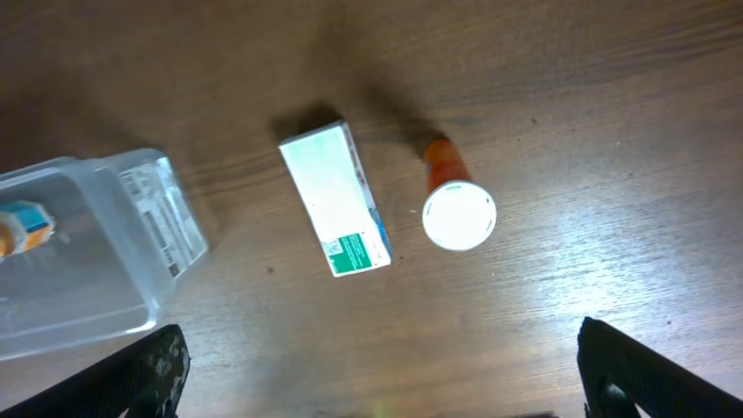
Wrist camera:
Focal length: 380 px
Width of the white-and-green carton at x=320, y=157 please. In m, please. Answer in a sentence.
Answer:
The span of the white-and-green carton at x=320, y=157 from edge to edge is 0.052 meters.
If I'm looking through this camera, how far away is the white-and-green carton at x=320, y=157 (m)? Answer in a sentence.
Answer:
From the lens, the white-and-green carton at x=320, y=157 is about 0.287 meters away.
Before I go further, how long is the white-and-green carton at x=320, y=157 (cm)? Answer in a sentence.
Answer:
The true length of the white-and-green carton at x=320, y=157, not its pixel size, is 12.2 centimeters.
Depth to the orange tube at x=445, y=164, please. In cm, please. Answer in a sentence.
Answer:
Looking through the camera, the orange tube at x=445, y=164 is about 23.0 centimeters away.
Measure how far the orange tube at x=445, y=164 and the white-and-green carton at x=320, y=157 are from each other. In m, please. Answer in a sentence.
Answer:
The straight-line distance between the orange tube at x=445, y=164 and the white-and-green carton at x=320, y=157 is 0.102 meters.
